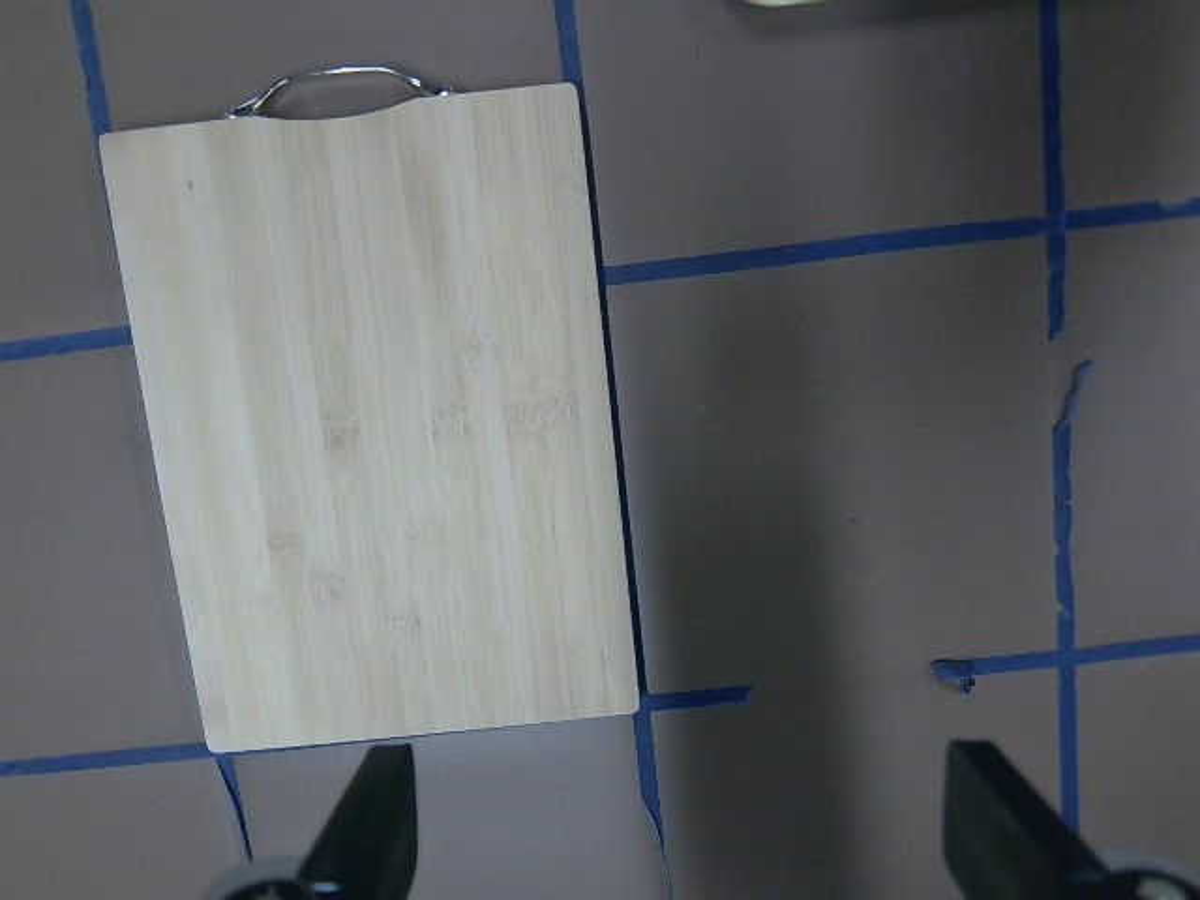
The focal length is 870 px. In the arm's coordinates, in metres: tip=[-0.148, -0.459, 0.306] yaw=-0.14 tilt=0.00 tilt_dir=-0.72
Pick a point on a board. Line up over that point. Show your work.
Board: at (364, 295)
Where the gripper would land: (630, 492)
Error right in the picture ≈ -0.134 m
Error up in the picture ≈ 0.108 m
Picture right, in the arm's axes = (cos(yaw), sin(yaw)) = (cos(-0.14), sin(-0.14)) = (0.990, -0.140)
Picture up, in the arm's axes = (-sin(yaw), cos(yaw)) = (0.140, 0.990)
Move = error right × picture right + error up × picture up = -0.134 × (0.990, -0.140) + 0.108 × (0.140, 0.990) = (-0.118, 0.126) m
Goal = tip + move = (-0.148, -0.459) + (-0.118, 0.126) = (-0.266, -0.333) m
Distance to move = √((-0.118)² + 0.126²) = 0.173 m
Already lined up (within 0.02 m)? 0.173 ≥ 0.02, so no
